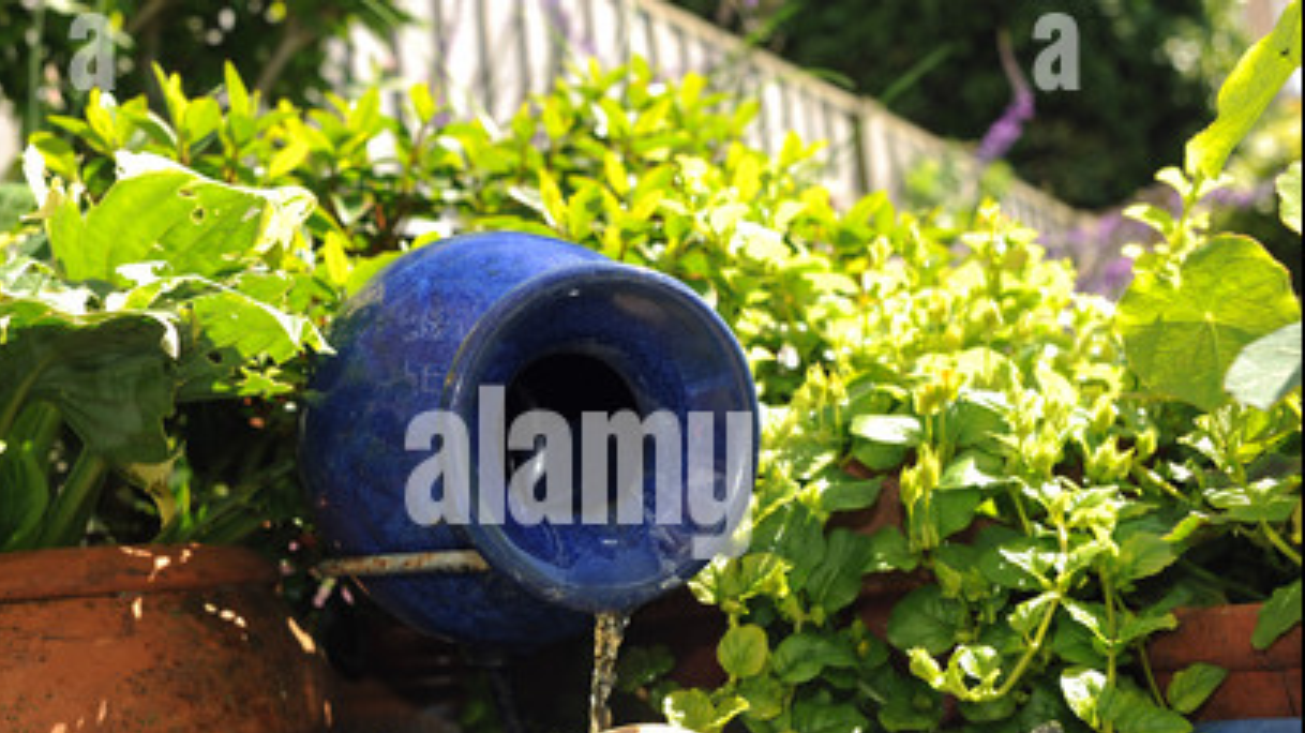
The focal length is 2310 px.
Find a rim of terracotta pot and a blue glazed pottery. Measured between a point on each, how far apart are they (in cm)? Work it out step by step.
Rim of terracotta pot: at (88, 573), depth ≈ 111.2 cm
Blue glazed pottery: at (477, 445), depth ≈ 106.6 cm
Gap in the image plane ≈ 19.9 cm
Depth gap = 111.2 − 106.6 = 4.6 cm
Straight-line distance = √(gap in the image plane² + depth gap²) = √(19.9² + 4.6²) = 20.4 cm
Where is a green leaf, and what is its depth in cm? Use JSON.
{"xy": [171, 223], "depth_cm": 109.4}
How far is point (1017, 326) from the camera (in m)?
1.309
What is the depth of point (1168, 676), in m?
1.130
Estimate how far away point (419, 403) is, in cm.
112.4
